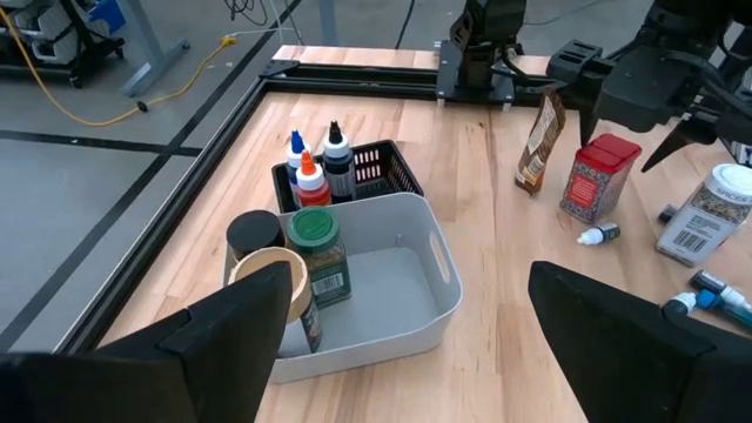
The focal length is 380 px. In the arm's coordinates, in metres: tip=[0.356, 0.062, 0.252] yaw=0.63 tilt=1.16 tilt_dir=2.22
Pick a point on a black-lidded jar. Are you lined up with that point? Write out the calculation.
Black-lidded jar: pixel (253, 230)
Going straight down, the gripper lands: below the picture
Offset right in the picture: about -0.118 m
Offset up in the picture: about 0.148 m
Picture right, in the arm's axes = (cos(yaw), sin(yaw)) = (cos(0.63), sin(0.63)) = (0.808, 0.589)
Picture up, in the arm's axes = (-sin(yaw), cos(yaw)) = (-0.589, 0.808)
Move = offset right * picture right + offset up * picture up = -0.118 * (0.808, 0.589) + 0.148 * (-0.589, 0.808) = (-0.183, 0.050) m
New position = tip + move = (0.356, 0.062) + (-0.183, 0.050) = (0.173, 0.112) m
Distance to move = sqrt((-0.183)^2 + 0.050^2) = 0.190 m
Lined up (within 0.02 m)? 0.190 >= 0.02, so no
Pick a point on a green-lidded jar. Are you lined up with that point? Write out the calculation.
Green-lidded jar: pixel (317, 254)
Going straight down, the gripper lands: below the picture
Offset right in the picture: about -0.068 m
Offset up in the picture: about 0.141 m
Picture right, in the arm's axes = (cos(yaw), sin(yaw)) = (cos(0.63), sin(0.63)) = (0.808, 0.589)
Picture up, in the arm's axes = (-sin(yaw), cos(yaw)) = (-0.589, 0.808)
Move = offset right * picture right + offset up * picture up = -0.068 * (0.808, 0.589) + 0.141 * (-0.589, 0.808) = (-0.138, 0.074) m
New position = tip + move = (0.356, 0.062) + (-0.138, 0.074) = (0.218, 0.136) m
Distance to move = sqrt((-0.138)^2 + 0.074^2) = 0.157 m
Lined up (within 0.02 m)? 0.157 >= 0.02, so no
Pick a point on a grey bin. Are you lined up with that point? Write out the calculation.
Grey bin: pixel (389, 288)
Going straight down, the gripper lands: below the picture
Offset right in the picture: about -0.009 m
Offset up in the picture: about 0.170 m
Picture right, in the arm's axes = (cos(yaw), sin(yaw)) = (cos(0.63), sin(0.63)) = (0.808, 0.589)
Picture up, in the arm's axes = (-sin(yaw), cos(yaw)) = (-0.589, 0.808)
Move = offset right * picture right + offset up * picture up = -0.009 * (0.808, 0.589) + 0.170 * (-0.589, 0.808) = (-0.107, 0.132) m
New position = tip + move = (0.356, 0.062) + (-0.107, 0.132) = (0.249, 0.194) m
Distance to move = sqrt((-0.107)^2 + 0.132^2) = 0.170 m
Lined up (within 0.02 m)? 0.170 >= 0.02, so no
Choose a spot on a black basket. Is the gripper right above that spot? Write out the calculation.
Black basket: pixel (376, 170)
Going straight down, the gripper lands: below the picture
Offset right in the picture: about -0.024 m
Offset up in the picture: about 0.338 m
Picture right, in the arm's axes = (cos(yaw), sin(yaw)) = (cos(0.63), sin(0.63)) = (0.808, 0.589)
Picture up, in the arm's axes = (-sin(yaw), cos(yaw)) = (-0.589, 0.808)
Move = offset right * picture right + offset up * picture up = -0.024 * (0.808, 0.589) + 0.338 * (-0.589, 0.808) = (-0.218, 0.259) m
New position = tip + move = (0.356, 0.062) + (-0.218, 0.259) = (0.138, 0.321) m
Distance to move = sqrt((-0.218)^2 + 0.259^2) = 0.339 m
Lined up (within 0.02 m)? 0.339 >= 0.02, so no
